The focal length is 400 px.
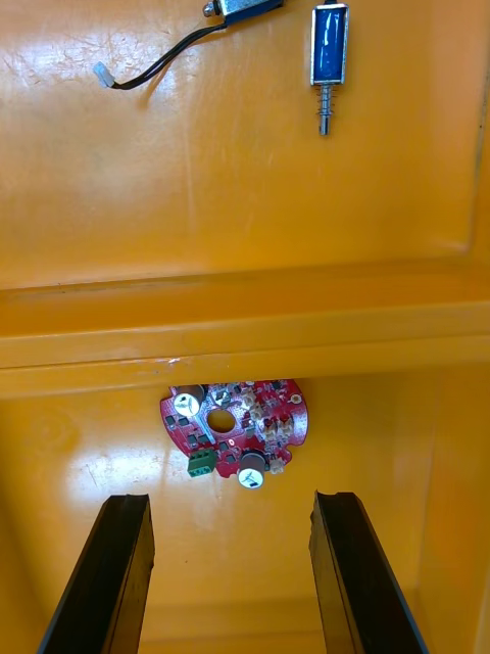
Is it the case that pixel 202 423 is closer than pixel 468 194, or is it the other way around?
pixel 468 194

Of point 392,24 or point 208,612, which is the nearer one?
point 392,24

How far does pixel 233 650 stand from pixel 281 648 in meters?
0.039

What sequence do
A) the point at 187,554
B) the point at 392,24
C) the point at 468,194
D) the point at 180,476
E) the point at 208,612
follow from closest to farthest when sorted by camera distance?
the point at 392,24, the point at 468,194, the point at 180,476, the point at 187,554, the point at 208,612

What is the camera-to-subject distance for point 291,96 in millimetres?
198

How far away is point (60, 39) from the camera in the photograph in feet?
0.622

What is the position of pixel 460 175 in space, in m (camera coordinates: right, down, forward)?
(0.120, -0.075, 0.211)

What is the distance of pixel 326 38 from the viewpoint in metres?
0.177

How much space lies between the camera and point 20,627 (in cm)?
29.9

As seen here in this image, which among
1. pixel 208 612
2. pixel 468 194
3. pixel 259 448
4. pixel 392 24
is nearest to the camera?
pixel 392 24

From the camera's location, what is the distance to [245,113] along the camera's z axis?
0.659ft

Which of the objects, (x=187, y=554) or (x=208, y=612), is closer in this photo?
(x=187, y=554)

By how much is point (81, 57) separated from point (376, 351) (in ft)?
0.644

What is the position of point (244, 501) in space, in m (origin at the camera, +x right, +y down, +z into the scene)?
(0.007, 0.130, 0.282)

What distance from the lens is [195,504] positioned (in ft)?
0.926

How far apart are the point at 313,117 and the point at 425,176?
0.220 feet

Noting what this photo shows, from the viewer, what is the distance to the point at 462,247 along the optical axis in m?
0.223

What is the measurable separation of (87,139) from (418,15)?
17.1 cm

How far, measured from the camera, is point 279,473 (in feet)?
0.897

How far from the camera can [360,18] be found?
0.187 meters

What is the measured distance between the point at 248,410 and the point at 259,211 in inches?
4.54

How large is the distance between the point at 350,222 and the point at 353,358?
8.3 centimetres

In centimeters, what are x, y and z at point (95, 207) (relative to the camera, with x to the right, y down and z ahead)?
(-7.5, -5.9, 21.6)
